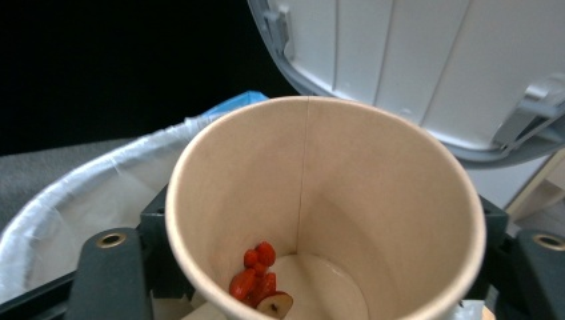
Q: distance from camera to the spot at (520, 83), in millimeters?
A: 124 millimeters
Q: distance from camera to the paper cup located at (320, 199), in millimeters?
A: 132 millimeters
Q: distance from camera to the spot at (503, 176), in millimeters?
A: 1272 millimeters
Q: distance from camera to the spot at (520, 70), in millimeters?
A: 121 millimeters
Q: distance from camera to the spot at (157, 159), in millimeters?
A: 189 millimeters
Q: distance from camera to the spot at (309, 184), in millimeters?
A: 128 millimeters
